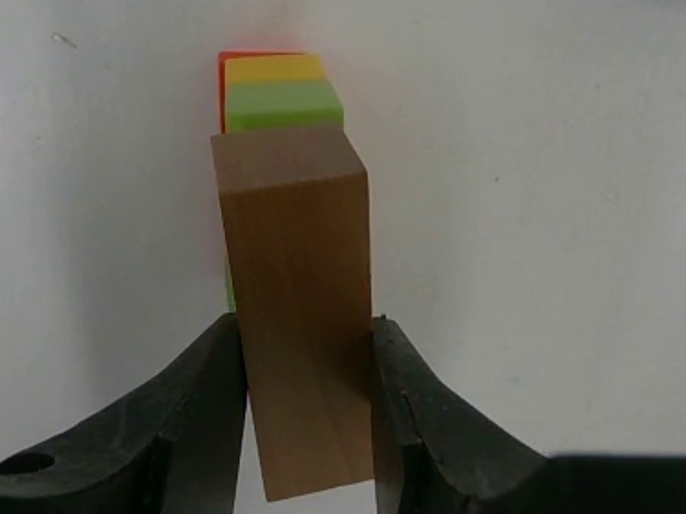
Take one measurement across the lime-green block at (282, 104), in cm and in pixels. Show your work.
Actual span ~ 2.4 cm
Edges: (225, 108), (338, 101)
Span in pixels = sqrt((338 - 225)**2 + (108 - 101)**2) = 113 px
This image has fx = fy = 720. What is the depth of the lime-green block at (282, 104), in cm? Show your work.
Depth = focal length * actual span / span in pixels = 720 * 2.4 / 113 = 15.3 cm
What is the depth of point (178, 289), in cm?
23.5
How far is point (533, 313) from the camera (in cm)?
25.9
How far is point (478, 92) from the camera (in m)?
0.22
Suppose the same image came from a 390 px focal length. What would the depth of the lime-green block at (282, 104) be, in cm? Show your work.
Depth = focal length * actual span / span in pixels = 390 * 2.4 / 113 = 8.3 cm
